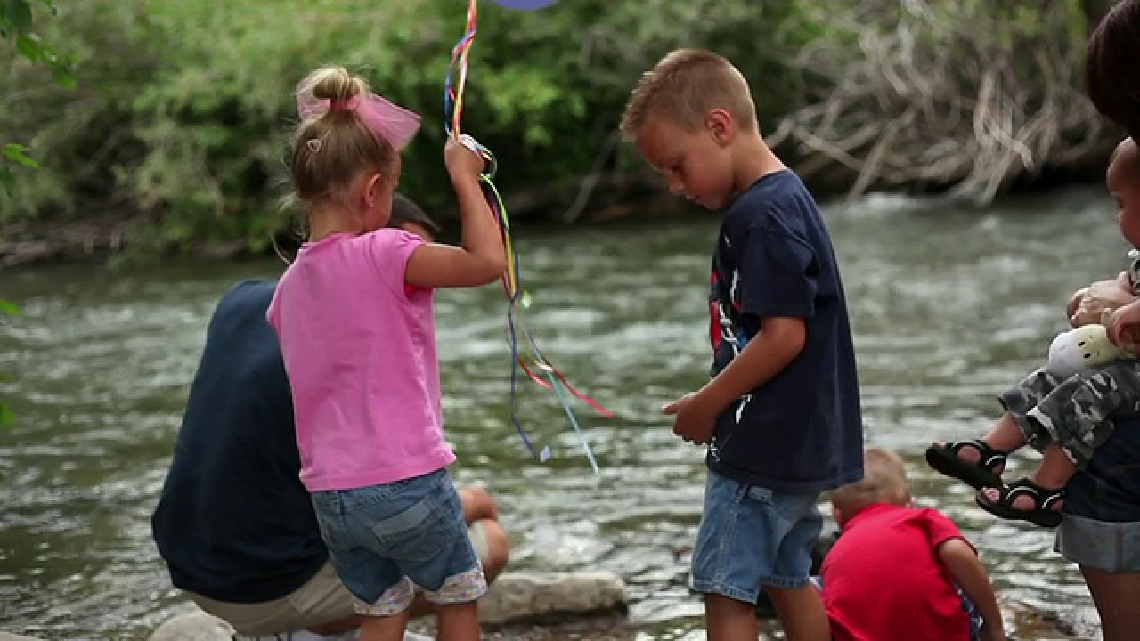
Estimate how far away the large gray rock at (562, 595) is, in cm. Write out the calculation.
Edge pixels: (479, 602), (625, 586)
Physical size ≈ 38.7 cm
Size in pixels = √((625 − 479)² + (602 − 586)²) = 147 px
Focal length ≈ 3160 px
Distance = focal length × physical size / size in pixels = 3160 × 38.7 / 147 = 831.9 cm
